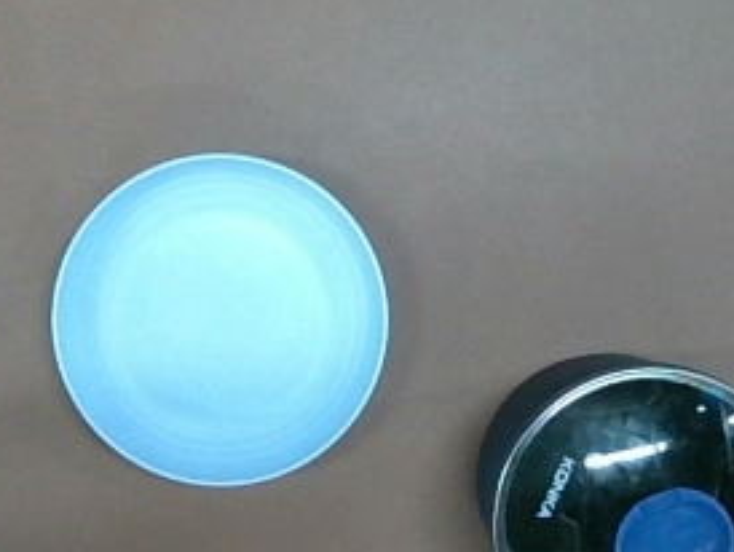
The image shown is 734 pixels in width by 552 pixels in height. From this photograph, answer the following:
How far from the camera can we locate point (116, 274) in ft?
2.056

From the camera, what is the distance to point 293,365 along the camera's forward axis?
640 millimetres

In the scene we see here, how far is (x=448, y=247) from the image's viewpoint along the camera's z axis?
649 millimetres

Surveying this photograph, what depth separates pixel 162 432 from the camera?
2.063ft

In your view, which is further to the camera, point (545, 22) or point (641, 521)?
point (545, 22)

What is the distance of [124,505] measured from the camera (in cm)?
64.5

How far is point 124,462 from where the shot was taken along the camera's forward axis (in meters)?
0.643

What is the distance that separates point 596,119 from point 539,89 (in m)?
0.039

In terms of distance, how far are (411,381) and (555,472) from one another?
0.118 m

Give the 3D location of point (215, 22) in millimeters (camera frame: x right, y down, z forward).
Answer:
(-92, -152, 632)

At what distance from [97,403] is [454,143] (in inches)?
10.58

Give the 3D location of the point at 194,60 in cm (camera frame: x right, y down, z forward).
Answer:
(-10.5, -13.0, 63.3)

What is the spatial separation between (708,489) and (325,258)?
0.845ft

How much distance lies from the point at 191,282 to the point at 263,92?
12.4cm

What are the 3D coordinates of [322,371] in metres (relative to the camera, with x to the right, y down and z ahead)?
(-0.028, 0.059, 0.640)

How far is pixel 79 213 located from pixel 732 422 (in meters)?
0.402

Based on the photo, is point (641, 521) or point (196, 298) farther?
point (196, 298)

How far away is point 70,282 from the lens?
0.611 meters

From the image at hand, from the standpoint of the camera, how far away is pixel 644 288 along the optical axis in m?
0.656

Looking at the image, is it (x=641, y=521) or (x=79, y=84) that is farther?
(x=79, y=84)

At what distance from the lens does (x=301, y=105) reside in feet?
2.096
